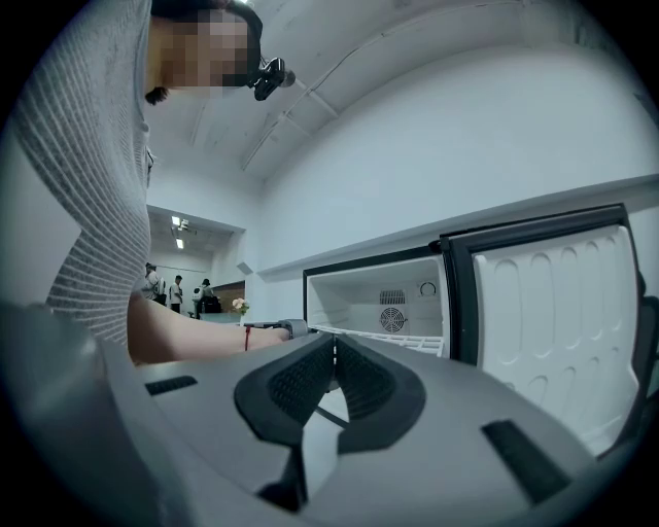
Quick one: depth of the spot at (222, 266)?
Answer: 3.87 metres.
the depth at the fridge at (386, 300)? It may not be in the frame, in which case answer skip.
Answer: 0.52 metres.
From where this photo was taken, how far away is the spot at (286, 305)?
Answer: 1.72 metres.
